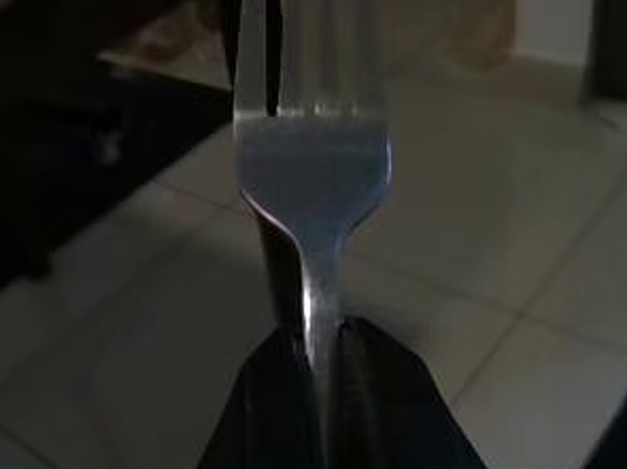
Need depth of pixel (543, 334) from the camera. Give it in inches. Number only. Answer: 43.6
Depth to the fork at (311, 145), please. Give it in inches. Number only. Answer: 5.0
Pixel (530, 361) is less than 100 inches from camera, true? Answer: yes
How far does pixel (362, 145) lie from the point of view of this shot (inches)? Number only. Answer: 5.0
Between pixel (351, 132) and pixel (324, 397), how far is it (inches)? Number only. Answer: 1.9
Depth-wise, pixel (570, 431) or pixel (324, 397): which comes first? Answer: pixel (324, 397)
Is pixel (351, 132) less than 10 inches away from where the picture was taken? Answer: yes
